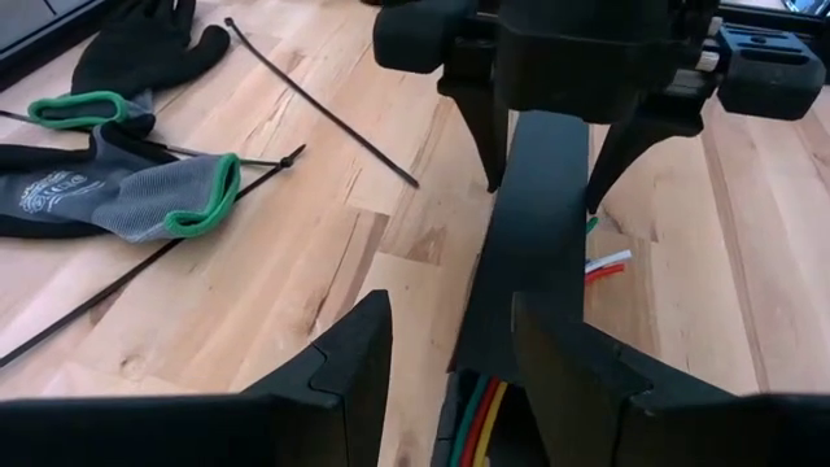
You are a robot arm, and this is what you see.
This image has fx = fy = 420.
Q: Would a sideways shift to the camera's left take the gripper toward or away from the black strip at 287,162?
A: toward
Q: If the black strip at 287,162 were pushed directly toward the centre of the photo, which way would it move in the image, right or left?
A: right
